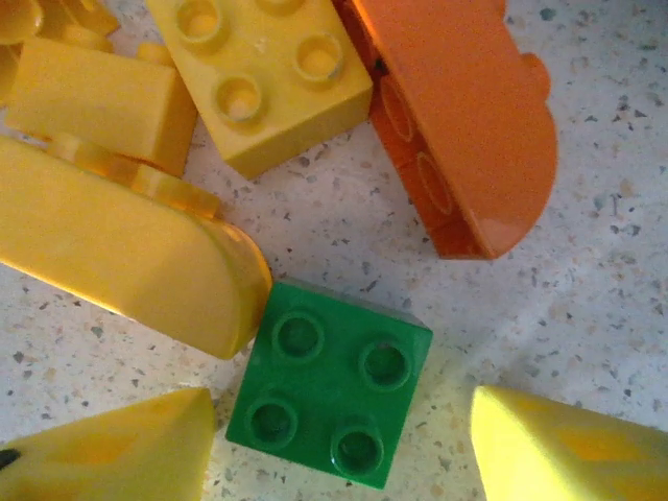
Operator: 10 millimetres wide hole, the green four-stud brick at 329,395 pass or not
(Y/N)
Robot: N
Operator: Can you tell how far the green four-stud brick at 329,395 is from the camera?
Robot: 7.4 centimetres
